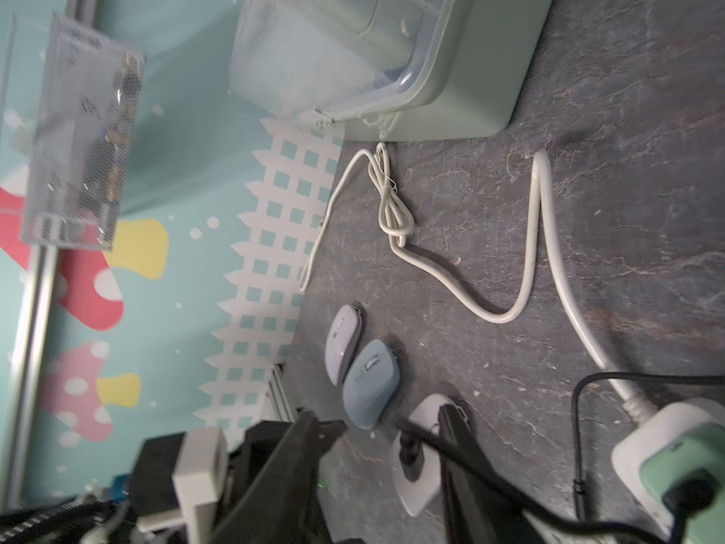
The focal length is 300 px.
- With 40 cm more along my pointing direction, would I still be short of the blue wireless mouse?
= No
